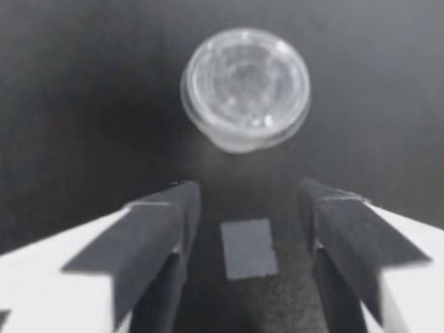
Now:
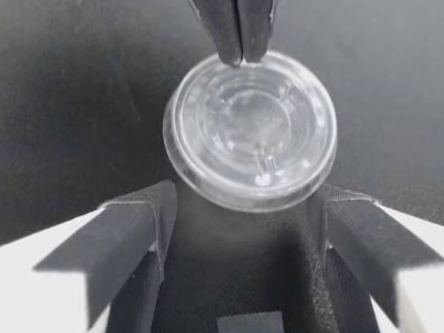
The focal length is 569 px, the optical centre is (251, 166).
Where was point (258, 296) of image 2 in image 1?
[250, 211]
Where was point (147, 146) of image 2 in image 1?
[164, 103]
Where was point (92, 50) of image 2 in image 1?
[119, 31]
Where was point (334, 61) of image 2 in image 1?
[308, 35]
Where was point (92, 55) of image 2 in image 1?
[120, 35]
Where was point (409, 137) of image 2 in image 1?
[367, 93]
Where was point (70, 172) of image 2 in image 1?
[107, 123]
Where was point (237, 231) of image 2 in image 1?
[233, 165]
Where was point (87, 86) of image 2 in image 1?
[117, 59]
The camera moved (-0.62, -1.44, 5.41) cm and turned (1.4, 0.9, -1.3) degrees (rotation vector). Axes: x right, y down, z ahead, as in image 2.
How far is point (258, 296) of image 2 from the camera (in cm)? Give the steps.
Match in image 1: (250, 211)
Lens distortion: small
Corrected for the turn = (250, 211) rotated by (-1.4, -0.9, 1.3) degrees = (240, 225)
Shift in y = 225 - 296 = -71 px
Pixels from centre = 225 - 166 = 59 px
Depth = (focal length * move down - pixels from centre * move ahead) / shift = (569 * (-1.44) - 59 * 5.41) / (-71) = (-819.36 - 319.19) / (-71) = -1138.55 / (-71) = 16.0 cm
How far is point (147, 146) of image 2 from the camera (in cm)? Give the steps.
Match in image 1: (164, 103)
Lens distortion: small
Corrected for the turn = (164, 103) rotated by (-1.4, -0.9, 1.3) degrees = (156, 115)
Shift in y = 115 - 146 = -31 px
Pixels from centre = 115 - 166 = -51 px
Depth = (focal length * move down - pixels from centre * move ahead) / shift = (569 * (-1.44) - (-51) * 5.41) / (-31) = (-819.36 - (-275.91)) / (-31) = -543.45 / (-31) = 17.5 cm
